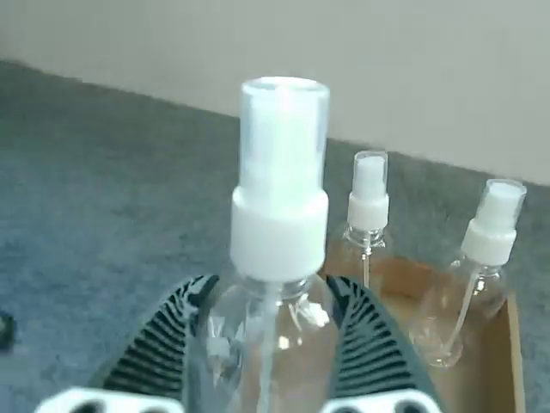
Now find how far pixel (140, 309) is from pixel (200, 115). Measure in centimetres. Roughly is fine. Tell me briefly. Estimated: 29 cm.
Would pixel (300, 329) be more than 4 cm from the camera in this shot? Yes
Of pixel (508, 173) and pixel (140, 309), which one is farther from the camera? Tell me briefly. The farther one is pixel (508, 173).
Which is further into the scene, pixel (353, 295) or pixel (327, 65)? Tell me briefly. Pixel (327, 65) sits farther back.
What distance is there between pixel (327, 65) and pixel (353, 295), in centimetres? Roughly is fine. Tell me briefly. It comes to 36 cm.
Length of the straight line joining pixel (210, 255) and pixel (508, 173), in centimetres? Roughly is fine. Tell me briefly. It comes to 32 cm.
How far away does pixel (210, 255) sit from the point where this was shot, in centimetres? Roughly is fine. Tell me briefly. Around 34 cm.
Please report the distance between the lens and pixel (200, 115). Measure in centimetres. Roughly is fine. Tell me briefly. About 51 cm from the camera.
